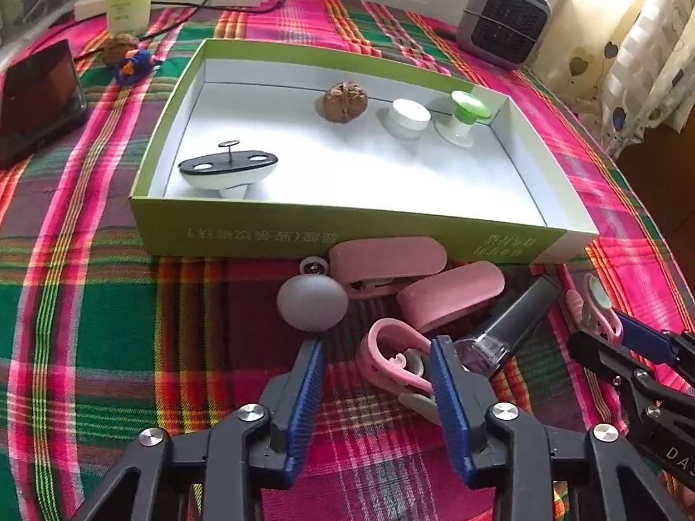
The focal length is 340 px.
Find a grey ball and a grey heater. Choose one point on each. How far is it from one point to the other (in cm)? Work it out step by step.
Grey ball: pixel (311, 302), depth ≈ 11.7 cm
Grey heater: pixel (504, 21), depth ≈ 35.6 cm
Gap in the image plane ≈ 38.8 cm
Depth gap = 35.6 − 11.7 = 23.9 cm
Distance = √(gap in the image plane² + depth gap²) = √(38.8² + 23.9²) = 45.6 cm
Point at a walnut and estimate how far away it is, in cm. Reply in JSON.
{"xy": [344, 103], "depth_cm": 19.3}
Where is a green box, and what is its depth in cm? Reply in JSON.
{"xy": [353, 227], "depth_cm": 13.2}
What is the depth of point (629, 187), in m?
0.354
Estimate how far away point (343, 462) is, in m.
0.108
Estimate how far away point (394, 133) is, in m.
0.218
